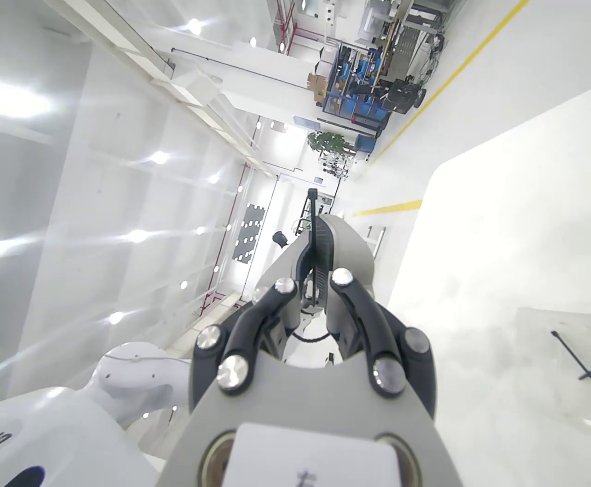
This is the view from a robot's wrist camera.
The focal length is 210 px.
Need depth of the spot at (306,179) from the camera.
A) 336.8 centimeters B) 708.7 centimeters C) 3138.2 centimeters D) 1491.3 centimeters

B

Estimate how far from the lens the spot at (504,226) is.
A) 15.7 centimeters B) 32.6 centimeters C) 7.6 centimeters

B

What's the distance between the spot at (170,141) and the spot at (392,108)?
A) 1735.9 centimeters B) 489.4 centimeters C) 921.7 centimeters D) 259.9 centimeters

B

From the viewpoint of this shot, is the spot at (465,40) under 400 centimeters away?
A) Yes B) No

A

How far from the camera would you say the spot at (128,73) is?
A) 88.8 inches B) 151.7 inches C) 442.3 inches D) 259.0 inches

B

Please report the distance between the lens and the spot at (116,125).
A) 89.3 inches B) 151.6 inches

B

